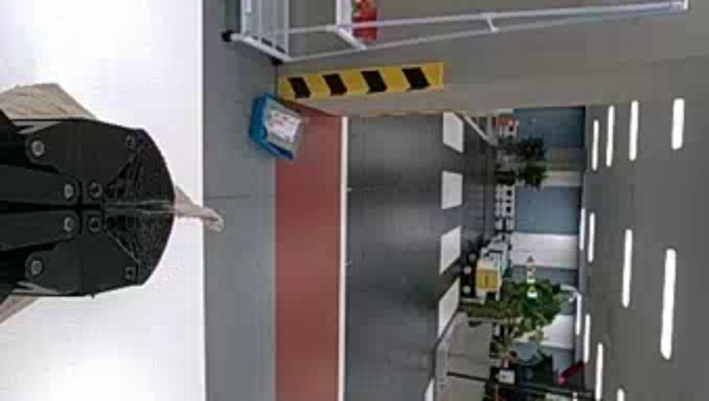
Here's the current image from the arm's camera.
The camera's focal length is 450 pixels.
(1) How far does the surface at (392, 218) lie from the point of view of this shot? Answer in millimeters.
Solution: 4256 mm
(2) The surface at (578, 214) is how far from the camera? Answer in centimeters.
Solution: 1408.4 cm
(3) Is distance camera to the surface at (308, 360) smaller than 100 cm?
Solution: no
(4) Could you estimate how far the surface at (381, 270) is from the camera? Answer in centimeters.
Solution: 396.6 cm
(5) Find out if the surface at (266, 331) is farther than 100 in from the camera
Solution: no
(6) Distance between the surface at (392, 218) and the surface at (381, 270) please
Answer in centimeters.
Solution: 54.3 cm
